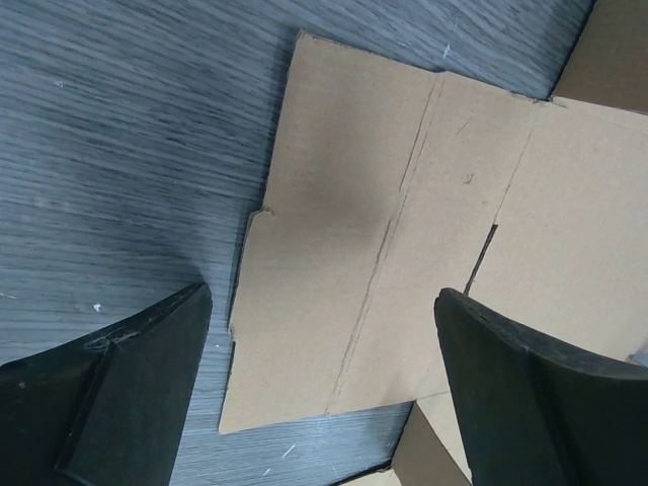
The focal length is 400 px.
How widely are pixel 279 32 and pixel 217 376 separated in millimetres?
137

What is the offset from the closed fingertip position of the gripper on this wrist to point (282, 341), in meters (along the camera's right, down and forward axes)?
(-0.016, 0.027, 0.029)

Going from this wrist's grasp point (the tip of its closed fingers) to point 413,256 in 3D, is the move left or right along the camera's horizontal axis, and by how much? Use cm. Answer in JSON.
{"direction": "right", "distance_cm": 4.4}

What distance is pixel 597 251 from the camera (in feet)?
0.844

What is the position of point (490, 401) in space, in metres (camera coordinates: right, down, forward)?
(0.042, 0.040, 0.100)

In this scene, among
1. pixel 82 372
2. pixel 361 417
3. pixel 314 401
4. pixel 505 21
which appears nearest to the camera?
pixel 82 372

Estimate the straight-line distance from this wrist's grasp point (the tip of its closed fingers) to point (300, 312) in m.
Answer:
0.030

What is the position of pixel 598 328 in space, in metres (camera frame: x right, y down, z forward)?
(0.218, 0.067, 0.313)

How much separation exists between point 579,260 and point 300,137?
0.212 metres

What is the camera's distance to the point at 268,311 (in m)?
0.167

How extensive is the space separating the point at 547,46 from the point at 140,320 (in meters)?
0.185

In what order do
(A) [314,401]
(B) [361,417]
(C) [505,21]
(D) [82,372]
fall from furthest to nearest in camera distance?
(B) [361,417] > (A) [314,401] > (C) [505,21] > (D) [82,372]

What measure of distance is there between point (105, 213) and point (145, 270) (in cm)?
2.4

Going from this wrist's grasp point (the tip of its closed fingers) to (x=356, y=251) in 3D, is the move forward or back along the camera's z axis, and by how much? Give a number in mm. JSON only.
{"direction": "forward", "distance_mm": 23}

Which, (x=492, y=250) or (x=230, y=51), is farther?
(x=492, y=250)

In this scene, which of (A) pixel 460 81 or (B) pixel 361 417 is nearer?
(A) pixel 460 81

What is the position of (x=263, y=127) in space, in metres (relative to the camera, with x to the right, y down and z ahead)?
(-0.020, -0.039, 0.131)

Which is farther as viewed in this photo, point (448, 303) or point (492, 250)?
point (492, 250)

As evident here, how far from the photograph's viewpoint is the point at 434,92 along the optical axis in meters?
0.152

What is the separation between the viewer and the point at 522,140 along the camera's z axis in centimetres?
18.3

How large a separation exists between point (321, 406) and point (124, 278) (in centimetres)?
12.6

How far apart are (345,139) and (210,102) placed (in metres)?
0.050

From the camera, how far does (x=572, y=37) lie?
6.60 inches

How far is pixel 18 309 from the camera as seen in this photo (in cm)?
12.6

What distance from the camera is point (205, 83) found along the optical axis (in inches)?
4.65

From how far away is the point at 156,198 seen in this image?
12.8cm

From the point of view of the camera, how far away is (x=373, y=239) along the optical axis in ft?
0.568
